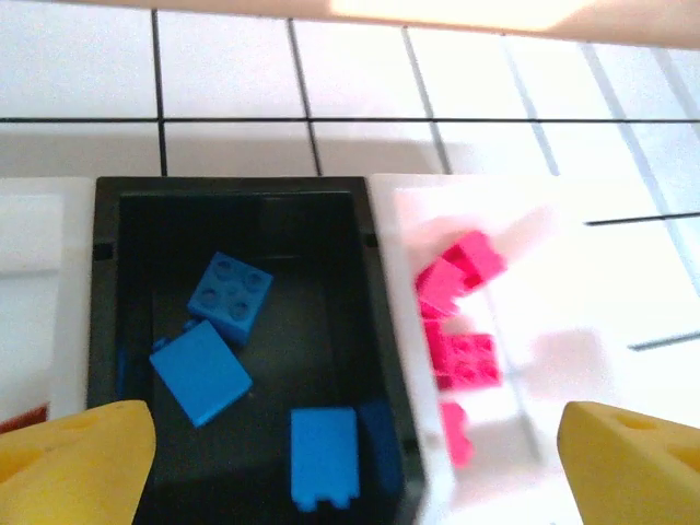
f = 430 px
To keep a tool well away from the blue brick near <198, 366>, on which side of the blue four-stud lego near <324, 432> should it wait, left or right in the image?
right

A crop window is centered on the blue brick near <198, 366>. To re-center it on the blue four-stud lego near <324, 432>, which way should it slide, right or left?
right

